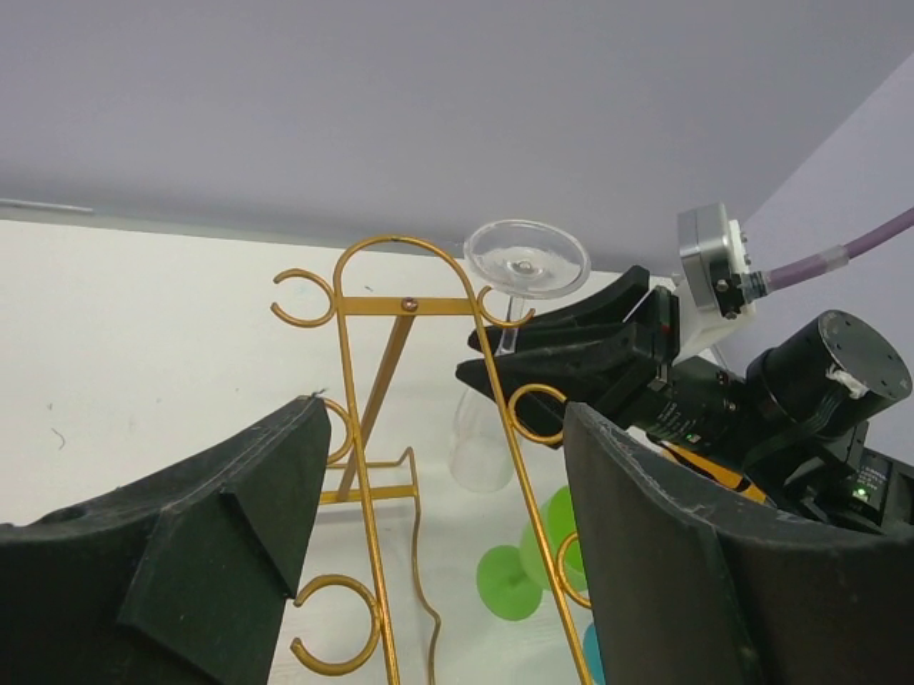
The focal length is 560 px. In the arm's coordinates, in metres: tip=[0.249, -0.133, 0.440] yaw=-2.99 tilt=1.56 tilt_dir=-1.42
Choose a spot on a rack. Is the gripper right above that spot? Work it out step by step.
Rack: at (407, 307)
Going straight down, the gripper lands at: (280, 666)
Error right in the image ≈ 0.008 m
Error up in the image ≈ 0.128 m
Image right, in the arm's axes = (cos(yaw), sin(yaw)) = (cos(-2.99), sin(-2.99)) = (-0.989, -0.151)
Image up, in the arm's axes = (-sin(yaw), cos(yaw)) = (0.151, -0.989)
Move = error right × image right + error up × image up = 0.008 × (-0.989, -0.151) + 0.128 × (0.151, -0.989) = (0.011, -0.128) m
Goal = tip + move = (0.249, -0.133) + (0.011, -0.128) = (0.260, -0.261) m
Distance to move = √(0.011² + (-0.128)²) = 0.128 m
Lined up (within 0.02 m)? 0.128 ≥ 0.02, so no
